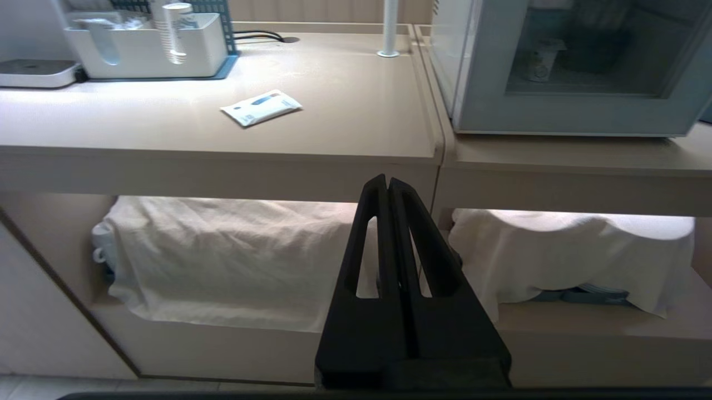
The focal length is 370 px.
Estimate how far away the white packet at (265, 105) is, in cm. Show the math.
Real size ≈ 12.1 cm
Edge pixels: (232, 117), (291, 97)
Apparent size = √((291 − 232)² + (117 − 97)²) = 62 px
Distance = focal length × real size / apparent size = 370 × 12.1 / 62 = 72.2 cm
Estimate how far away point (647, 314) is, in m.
0.92
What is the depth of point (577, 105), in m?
0.56
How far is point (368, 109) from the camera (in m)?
0.69
